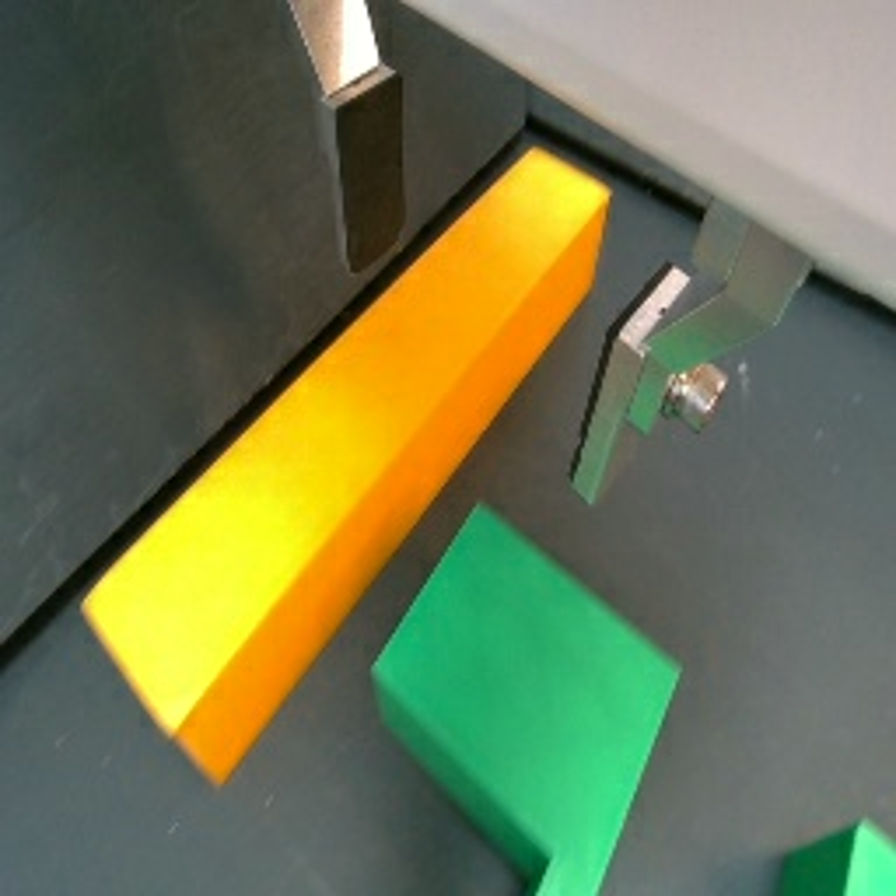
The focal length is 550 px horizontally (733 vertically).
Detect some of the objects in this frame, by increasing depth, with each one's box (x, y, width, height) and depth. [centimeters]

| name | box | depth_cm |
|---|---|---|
| green block | [374, 508, 305, 388] | 12.8 |
| yellow rectangular block | [84, 150, 525, 634] | 13.2 |

